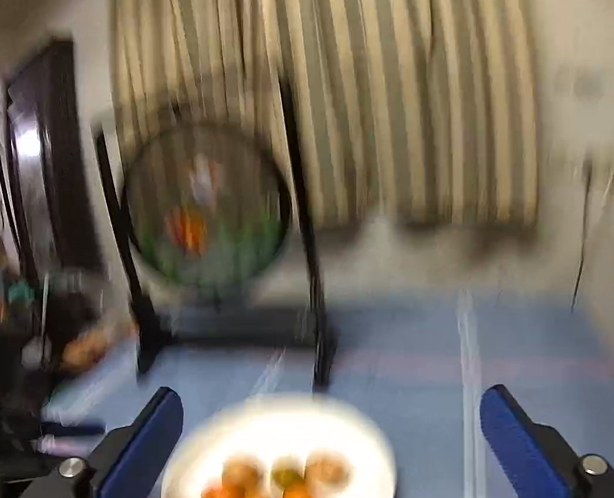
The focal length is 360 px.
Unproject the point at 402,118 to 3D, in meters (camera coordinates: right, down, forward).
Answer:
(0.253, -0.362, 0.921)

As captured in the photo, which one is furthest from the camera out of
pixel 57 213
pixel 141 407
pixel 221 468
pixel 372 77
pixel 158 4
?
pixel 57 213

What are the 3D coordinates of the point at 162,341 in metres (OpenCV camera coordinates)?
(-0.282, 0.172, 0.642)

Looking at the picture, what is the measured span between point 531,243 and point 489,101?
460 mm

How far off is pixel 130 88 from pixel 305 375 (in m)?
1.23

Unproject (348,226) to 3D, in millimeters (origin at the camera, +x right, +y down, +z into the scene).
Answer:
(133, -74, 1174)

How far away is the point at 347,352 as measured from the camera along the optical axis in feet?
1.85

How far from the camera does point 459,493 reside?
10.95 inches

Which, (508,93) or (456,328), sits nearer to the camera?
(456,328)

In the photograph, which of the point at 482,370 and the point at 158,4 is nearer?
the point at 482,370

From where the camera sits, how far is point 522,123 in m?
0.77

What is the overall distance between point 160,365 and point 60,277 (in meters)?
1.30

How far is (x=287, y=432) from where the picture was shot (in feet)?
1.34

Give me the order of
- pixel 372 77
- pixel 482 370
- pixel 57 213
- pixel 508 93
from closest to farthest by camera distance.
pixel 482 370
pixel 508 93
pixel 372 77
pixel 57 213

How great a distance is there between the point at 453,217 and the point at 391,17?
1.935ft

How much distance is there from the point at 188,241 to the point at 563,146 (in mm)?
1024

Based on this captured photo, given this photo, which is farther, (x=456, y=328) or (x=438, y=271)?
(x=438, y=271)

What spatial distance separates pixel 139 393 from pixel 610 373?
75.1 centimetres

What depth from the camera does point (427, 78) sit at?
88.1 centimetres

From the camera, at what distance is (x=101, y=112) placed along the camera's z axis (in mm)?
1335

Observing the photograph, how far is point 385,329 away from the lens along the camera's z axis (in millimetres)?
599

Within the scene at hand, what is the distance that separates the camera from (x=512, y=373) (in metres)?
0.42

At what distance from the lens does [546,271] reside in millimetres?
970
